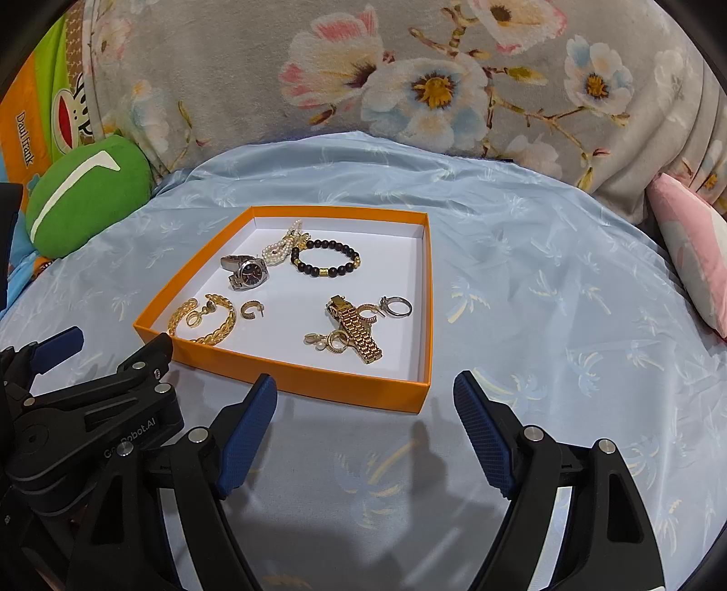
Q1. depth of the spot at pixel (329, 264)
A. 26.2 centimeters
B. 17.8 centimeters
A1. A

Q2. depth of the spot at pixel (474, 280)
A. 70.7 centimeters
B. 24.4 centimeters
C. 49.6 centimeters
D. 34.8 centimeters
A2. B

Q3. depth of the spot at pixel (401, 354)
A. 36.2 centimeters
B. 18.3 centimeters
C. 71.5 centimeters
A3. B

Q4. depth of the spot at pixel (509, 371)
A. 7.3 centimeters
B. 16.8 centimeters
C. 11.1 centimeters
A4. B

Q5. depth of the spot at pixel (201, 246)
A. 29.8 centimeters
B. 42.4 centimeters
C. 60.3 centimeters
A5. A

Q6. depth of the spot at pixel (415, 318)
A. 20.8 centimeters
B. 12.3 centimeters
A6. A

